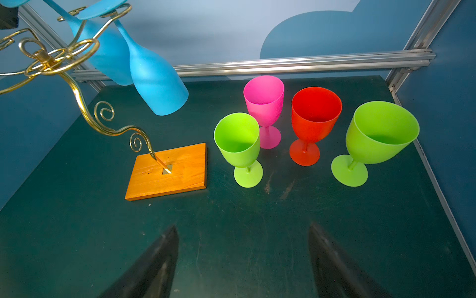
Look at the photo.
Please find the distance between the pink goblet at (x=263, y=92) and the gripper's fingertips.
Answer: ~13.3 in.
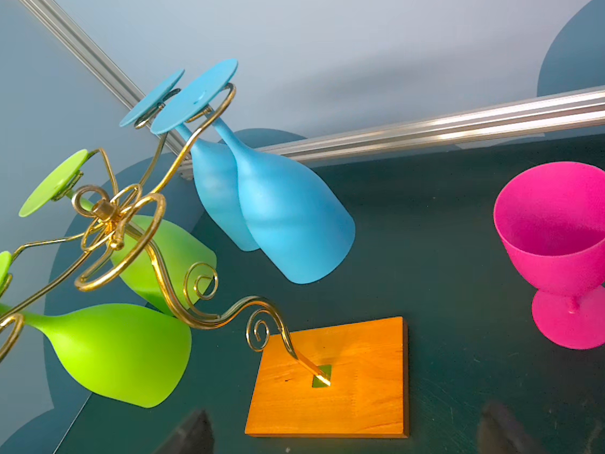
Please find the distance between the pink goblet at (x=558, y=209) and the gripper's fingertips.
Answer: ~11.4 in.
